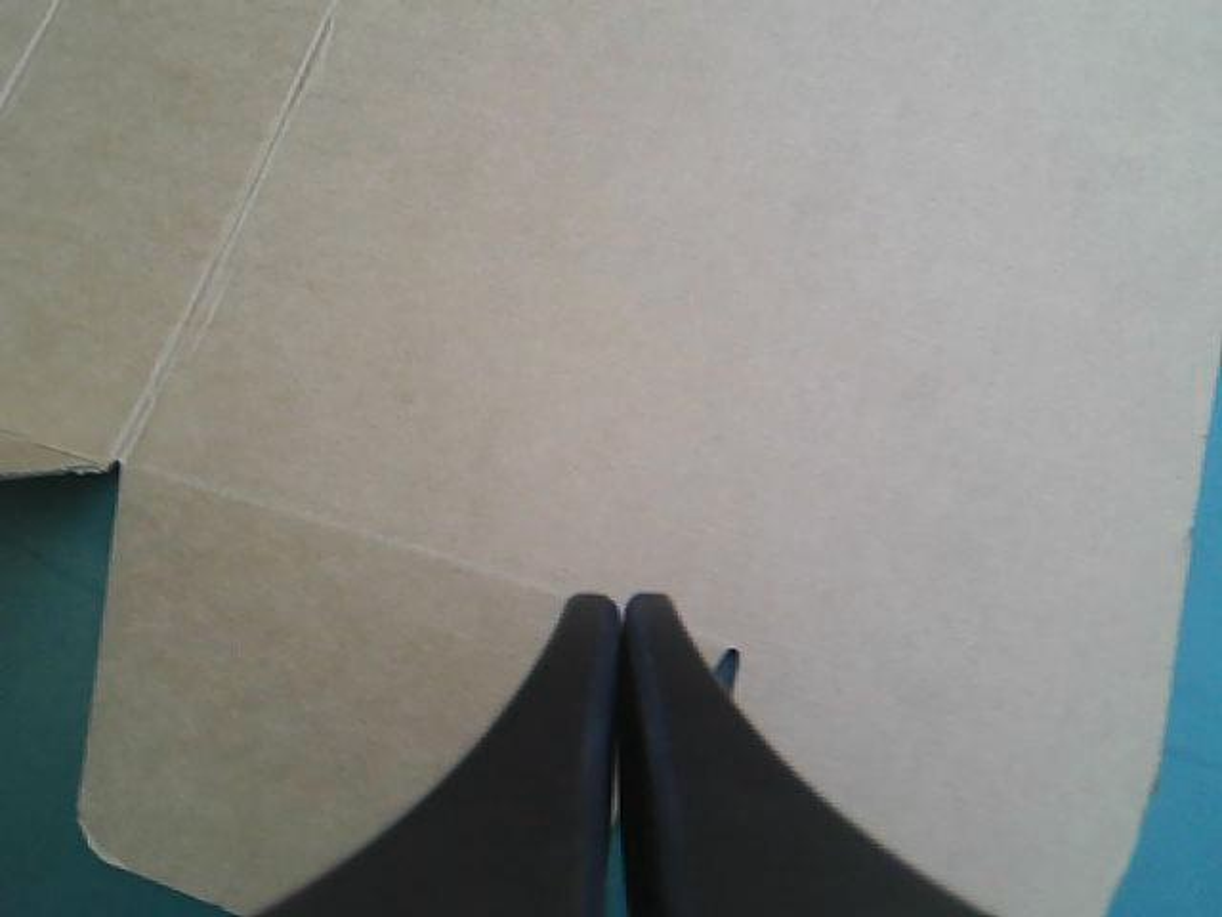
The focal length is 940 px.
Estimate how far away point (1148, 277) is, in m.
0.257
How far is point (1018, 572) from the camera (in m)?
0.238
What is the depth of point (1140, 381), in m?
0.249
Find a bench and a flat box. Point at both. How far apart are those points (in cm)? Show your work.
Bench: at (39, 726), depth ≈ 24.5 cm
Flat box: at (669, 287), depth ≈ 26.8 cm
Difference across the image ≈ 20.1 cm
Depth difference = 26.8 − 24.5 = 2.3 cm
Distance = √(difference across the image² + depth difference²) = √(20.1² + 2.3²) = 20.2 cm
